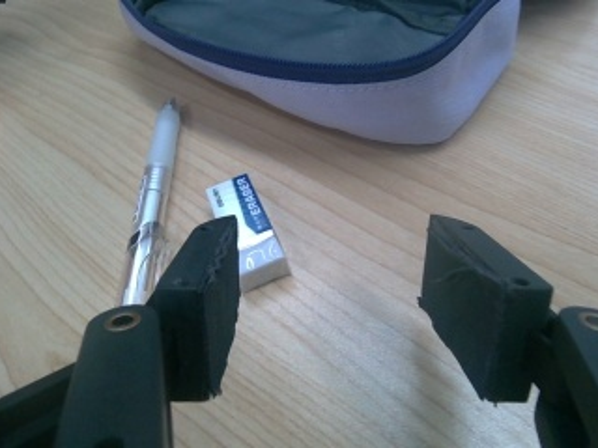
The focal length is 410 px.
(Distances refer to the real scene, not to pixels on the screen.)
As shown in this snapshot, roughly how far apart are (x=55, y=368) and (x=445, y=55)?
0.546 ft

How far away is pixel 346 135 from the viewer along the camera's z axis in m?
0.179

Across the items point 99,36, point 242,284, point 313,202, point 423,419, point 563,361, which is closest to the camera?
point 563,361

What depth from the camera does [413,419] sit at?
0.356 ft

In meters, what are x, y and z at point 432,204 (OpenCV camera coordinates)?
(0.049, -0.007, 0.150)

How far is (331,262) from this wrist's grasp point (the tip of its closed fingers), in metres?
0.030

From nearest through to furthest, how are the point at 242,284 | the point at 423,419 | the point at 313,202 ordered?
the point at 423,419
the point at 242,284
the point at 313,202

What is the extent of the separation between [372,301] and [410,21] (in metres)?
0.162

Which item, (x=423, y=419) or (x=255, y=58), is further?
(x=255, y=58)

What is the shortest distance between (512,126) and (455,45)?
5.0 cm

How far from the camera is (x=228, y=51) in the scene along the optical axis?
0.162 metres

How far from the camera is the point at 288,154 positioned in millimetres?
177

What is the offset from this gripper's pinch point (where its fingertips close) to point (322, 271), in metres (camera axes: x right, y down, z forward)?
(-0.001, 0.010, 0.027)

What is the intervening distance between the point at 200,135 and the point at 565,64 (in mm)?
175

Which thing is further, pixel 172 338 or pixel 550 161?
pixel 550 161

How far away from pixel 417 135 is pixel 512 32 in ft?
0.231

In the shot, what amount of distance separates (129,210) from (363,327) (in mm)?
108

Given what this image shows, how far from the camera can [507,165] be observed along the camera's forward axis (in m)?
0.156

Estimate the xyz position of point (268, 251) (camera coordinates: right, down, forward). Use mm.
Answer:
(-10, 9, 134)

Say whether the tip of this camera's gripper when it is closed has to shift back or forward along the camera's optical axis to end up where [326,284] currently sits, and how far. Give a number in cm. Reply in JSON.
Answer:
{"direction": "forward", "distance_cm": 2.4}

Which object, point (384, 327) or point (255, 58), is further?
point (255, 58)

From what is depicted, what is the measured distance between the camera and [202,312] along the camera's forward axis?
7.0 centimetres

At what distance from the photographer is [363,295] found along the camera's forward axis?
132 mm

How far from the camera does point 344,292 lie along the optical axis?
134mm

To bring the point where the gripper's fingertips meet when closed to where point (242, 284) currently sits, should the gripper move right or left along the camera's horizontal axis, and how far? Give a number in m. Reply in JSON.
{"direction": "left", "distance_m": 0.028}

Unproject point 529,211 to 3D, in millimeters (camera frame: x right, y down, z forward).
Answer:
(81, -4, 142)

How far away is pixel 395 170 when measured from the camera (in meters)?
0.163
